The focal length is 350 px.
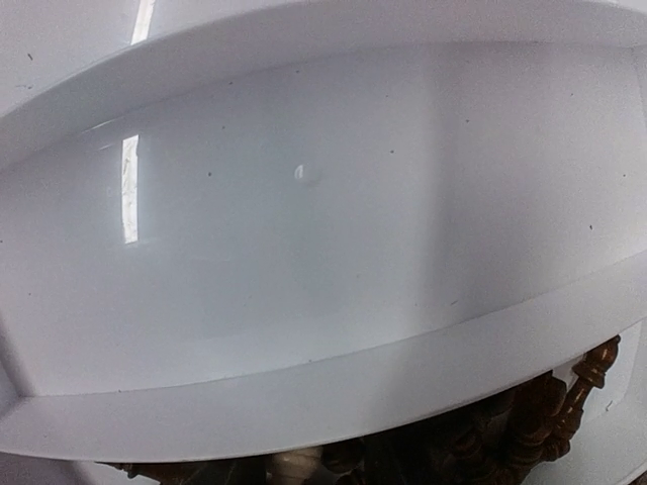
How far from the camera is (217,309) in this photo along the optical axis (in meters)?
0.087

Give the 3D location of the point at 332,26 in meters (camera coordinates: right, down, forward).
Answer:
(0.004, -0.053, 0.074)

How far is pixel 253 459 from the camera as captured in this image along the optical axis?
0.246 ft

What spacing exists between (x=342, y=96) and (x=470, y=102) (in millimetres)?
34

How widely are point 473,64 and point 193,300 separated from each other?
97 mm

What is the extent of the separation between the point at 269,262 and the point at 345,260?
19mm

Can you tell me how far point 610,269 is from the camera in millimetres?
90

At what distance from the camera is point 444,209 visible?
0.085 meters

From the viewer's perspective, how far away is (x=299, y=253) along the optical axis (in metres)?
0.085

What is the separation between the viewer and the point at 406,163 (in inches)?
3.22

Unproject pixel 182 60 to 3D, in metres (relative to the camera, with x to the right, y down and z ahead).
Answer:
(-0.032, -0.045, 0.073)

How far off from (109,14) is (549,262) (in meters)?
0.146

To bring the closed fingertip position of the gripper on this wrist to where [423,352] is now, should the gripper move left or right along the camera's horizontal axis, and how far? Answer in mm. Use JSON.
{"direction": "right", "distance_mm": 29}

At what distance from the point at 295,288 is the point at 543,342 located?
6.8 cm

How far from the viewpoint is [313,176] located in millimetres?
81

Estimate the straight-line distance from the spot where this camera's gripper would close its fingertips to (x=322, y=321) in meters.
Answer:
0.032

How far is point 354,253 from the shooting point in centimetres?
8.6

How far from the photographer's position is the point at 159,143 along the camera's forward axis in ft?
0.254

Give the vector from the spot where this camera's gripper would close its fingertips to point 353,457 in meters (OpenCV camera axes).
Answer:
(0.010, 0.006, -0.012)

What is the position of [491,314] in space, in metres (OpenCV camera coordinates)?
(0.052, 0.021, 0.091)

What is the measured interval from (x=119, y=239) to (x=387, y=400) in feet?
0.254
